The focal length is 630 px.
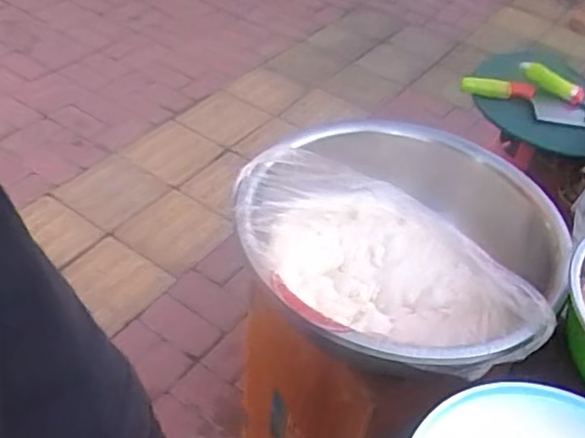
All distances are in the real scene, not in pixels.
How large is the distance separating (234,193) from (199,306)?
950mm

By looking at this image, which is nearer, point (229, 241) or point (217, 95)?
point (229, 241)

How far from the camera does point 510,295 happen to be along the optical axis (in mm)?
654

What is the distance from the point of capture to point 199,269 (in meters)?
1.690

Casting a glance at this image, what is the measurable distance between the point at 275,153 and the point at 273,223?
0.092 m

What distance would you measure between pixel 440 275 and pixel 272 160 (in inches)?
9.55

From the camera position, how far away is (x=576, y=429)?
566 millimetres

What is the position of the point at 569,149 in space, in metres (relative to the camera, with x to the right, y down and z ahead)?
(0.487, -0.123, 1.101)

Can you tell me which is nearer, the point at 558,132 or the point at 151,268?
the point at 558,132

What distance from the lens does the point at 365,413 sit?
2.311 feet

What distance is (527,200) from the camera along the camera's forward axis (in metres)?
0.771

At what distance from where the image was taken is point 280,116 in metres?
2.287

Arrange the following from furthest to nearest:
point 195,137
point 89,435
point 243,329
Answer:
point 195,137 > point 243,329 > point 89,435

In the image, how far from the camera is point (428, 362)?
1.957 feet

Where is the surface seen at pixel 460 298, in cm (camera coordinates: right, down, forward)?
(19.3, 9.1, 72.2)

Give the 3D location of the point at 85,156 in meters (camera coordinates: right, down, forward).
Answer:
(-0.673, -0.202, 2.051)

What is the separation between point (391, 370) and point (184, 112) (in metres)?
1.854

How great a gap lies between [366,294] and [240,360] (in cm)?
82.7

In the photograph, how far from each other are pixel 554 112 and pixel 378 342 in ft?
2.330

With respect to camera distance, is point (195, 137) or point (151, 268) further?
point (195, 137)

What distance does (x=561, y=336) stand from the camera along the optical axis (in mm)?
649

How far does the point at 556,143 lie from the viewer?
3.624 ft

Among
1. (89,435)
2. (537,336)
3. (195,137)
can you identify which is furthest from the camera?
(195,137)
